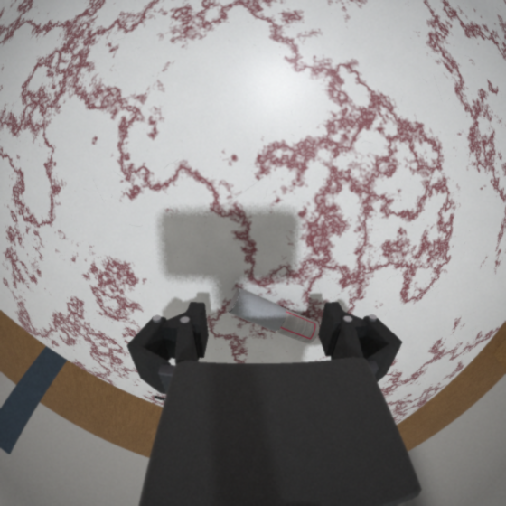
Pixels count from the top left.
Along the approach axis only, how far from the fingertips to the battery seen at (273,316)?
17 mm
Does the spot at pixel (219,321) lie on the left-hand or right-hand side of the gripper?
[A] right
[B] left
B
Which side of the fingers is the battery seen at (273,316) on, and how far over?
right: 7 mm
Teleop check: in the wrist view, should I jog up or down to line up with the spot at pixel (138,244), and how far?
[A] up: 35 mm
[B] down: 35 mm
A
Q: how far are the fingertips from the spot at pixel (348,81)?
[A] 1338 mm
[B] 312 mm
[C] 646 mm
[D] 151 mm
D
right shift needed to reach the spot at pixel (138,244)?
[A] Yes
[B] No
B
